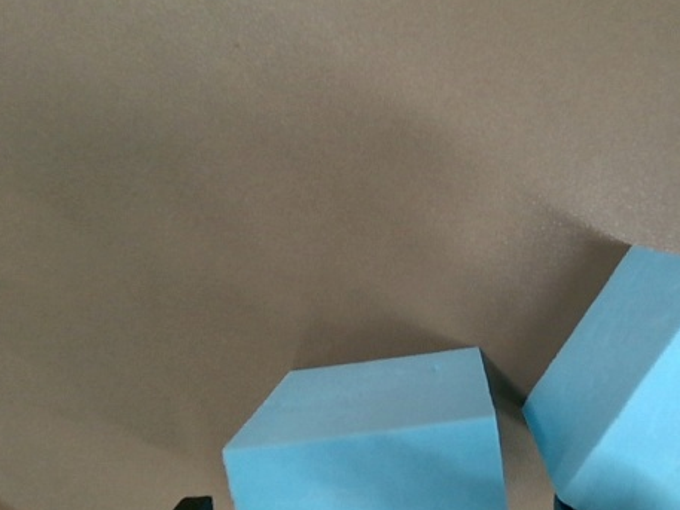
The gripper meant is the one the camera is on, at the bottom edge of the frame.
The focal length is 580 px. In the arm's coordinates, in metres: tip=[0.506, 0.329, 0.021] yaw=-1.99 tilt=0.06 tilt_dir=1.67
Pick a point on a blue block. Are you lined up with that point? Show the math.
Blue block: pixel (375, 507)
Going straight down, the gripper lands at: (383, 504)
Error right in the picture ≈ 0.003 m
Error up in the picture ≈ 0.019 m
Picture right, in the arm's axes = (cos(yaw), sin(yaw)) = (cos(-1.99), sin(-1.99)) = (-0.407, -0.913)
Picture up, in the arm's axes = (-sin(yaw), cos(yaw)) = (0.913, -0.407)
Move = error right × picture right + error up × picture up = 0.003 × (-0.407, -0.913) + 0.019 × (0.913, -0.407) = (0.016, -0.010) m
New position = tip + move = (0.506, 0.329) + (0.016, -0.010) = (0.522, 0.319) m
Length of the move = √(0.016² + (-0.010)²) = 0.019 m
Lined up (within 0.02 m)? 0.019 < 0.02, so yes
